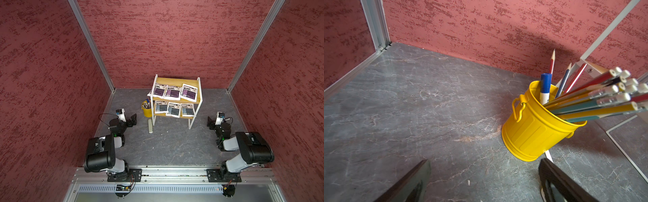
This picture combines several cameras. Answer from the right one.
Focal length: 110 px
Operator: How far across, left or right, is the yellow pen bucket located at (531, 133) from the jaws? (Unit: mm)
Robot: right: 73mm
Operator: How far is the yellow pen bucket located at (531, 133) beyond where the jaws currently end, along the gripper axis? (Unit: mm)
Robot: about 76mm
